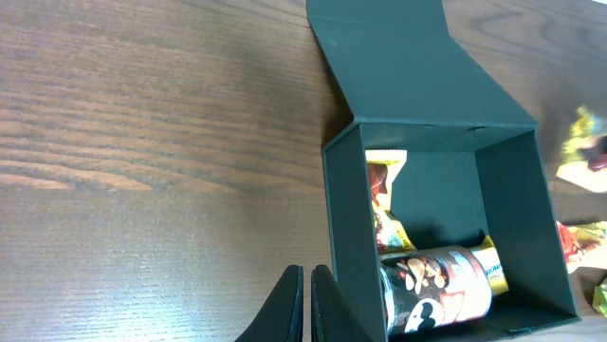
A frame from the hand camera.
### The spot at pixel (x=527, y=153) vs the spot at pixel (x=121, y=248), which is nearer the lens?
The spot at pixel (x=121, y=248)

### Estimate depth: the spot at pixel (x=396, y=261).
10.0 inches

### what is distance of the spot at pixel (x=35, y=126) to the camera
9.9 inches

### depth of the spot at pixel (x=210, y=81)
12.0 inches

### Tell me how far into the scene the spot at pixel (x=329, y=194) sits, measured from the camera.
12.1 inches

